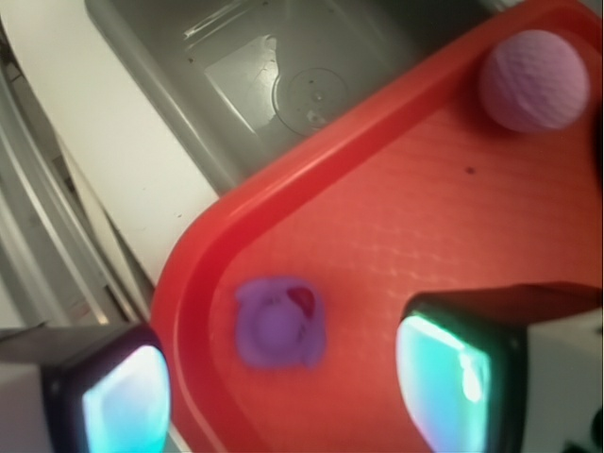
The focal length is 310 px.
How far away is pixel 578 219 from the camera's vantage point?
123mm

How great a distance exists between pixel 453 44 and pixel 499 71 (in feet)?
0.084

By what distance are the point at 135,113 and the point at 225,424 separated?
14.0cm

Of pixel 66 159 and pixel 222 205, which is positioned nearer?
pixel 222 205

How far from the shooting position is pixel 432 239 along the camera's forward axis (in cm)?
12.2

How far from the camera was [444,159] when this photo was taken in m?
0.128

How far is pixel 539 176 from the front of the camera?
12.7 centimetres

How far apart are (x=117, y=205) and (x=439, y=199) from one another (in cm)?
13.8

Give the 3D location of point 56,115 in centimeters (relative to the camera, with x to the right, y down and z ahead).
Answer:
(-11.4, -5.7, 14.5)

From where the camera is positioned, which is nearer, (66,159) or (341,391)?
(341,391)

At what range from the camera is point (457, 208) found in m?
0.124

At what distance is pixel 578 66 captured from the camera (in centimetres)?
10.2

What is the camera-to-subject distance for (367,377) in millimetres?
113

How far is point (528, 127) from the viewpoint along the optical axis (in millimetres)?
114

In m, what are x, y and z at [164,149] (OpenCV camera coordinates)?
(-0.057, -0.038, 0.143)

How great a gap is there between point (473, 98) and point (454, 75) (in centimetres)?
1.7

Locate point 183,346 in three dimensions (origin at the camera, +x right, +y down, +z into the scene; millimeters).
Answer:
(-35, 40, 105)

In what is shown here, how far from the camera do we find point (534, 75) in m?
0.104

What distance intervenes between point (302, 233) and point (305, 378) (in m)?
0.054

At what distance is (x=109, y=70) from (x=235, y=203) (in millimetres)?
108
